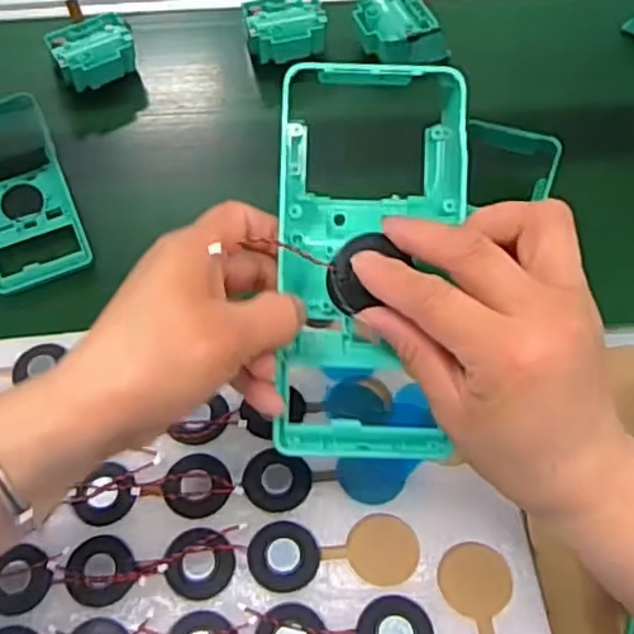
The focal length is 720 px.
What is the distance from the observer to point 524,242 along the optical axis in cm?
28.2

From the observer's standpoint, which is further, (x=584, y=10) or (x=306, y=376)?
(x=584, y=10)

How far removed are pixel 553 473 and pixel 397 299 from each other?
0.287ft

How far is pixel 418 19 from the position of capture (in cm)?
69.8

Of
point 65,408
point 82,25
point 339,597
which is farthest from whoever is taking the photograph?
point 82,25

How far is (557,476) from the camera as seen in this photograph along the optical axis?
27.2 centimetres

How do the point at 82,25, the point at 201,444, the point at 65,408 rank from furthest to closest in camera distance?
the point at 82,25
the point at 201,444
the point at 65,408

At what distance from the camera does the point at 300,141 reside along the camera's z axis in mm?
360

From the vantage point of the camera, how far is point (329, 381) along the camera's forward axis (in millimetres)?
393

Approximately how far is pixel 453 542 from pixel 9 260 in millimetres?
440

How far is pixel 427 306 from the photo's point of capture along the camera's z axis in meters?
0.269

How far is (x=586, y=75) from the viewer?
0.764 m

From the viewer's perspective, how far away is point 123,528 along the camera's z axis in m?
0.350

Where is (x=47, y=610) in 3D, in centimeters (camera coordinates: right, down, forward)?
(-12.9, 14.1, 33.1)

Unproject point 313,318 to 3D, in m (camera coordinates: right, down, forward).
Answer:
(-0.002, 0.001, 0.328)

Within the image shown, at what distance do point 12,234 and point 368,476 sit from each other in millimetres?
394

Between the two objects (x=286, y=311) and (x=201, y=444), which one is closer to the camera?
(x=286, y=311)

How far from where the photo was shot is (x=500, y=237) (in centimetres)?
28.6

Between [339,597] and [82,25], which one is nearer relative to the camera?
[339,597]

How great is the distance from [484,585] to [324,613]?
0.253 ft

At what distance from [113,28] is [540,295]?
583 mm

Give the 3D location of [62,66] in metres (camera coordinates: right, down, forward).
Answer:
(-0.244, -0.239, 0.688)

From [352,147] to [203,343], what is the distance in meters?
0.441
